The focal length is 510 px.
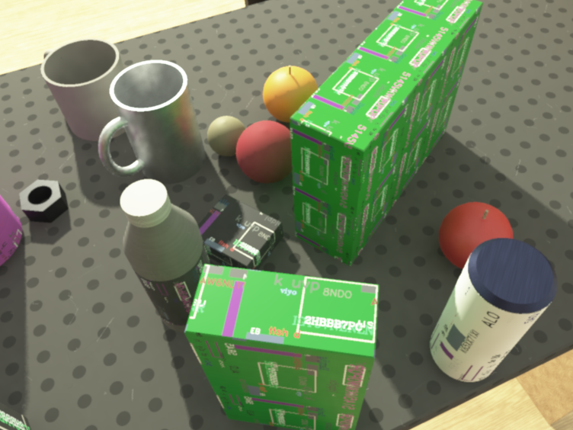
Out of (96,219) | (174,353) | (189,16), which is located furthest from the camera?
(189,16)

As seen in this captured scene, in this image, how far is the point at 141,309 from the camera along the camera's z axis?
451 mm

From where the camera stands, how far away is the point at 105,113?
552mm

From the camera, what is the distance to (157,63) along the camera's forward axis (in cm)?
49.4

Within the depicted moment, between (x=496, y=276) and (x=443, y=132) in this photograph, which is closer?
(x=496, y=276)

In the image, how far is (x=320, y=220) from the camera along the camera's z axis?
44.1 centimetres

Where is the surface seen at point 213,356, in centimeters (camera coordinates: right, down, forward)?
(-4.0, 7.8, 28.0)

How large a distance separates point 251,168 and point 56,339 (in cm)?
23.1

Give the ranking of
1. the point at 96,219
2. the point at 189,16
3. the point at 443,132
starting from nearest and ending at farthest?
the point at 96,219 < the point at 443,132 < the point at 189,16

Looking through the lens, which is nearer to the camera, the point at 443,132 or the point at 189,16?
the point at 443,132

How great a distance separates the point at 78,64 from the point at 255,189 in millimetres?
259

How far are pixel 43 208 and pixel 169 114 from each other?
0.160 meters

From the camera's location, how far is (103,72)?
59.7cm

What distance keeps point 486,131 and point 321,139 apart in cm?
28.5

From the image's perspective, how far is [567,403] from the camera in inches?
41.59

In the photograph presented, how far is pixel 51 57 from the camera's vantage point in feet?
1.804

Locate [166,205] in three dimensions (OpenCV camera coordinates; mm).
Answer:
(-78, -6, 329)

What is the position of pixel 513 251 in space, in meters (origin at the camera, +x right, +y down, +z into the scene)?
(0.142, 0.023, 0.316)

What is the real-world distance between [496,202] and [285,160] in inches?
8.46

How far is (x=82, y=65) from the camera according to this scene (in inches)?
23.02

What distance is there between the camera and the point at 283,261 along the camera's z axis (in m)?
0.474

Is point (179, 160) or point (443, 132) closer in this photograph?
point (179, 160)

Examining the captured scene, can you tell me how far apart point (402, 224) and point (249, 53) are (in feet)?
1.053
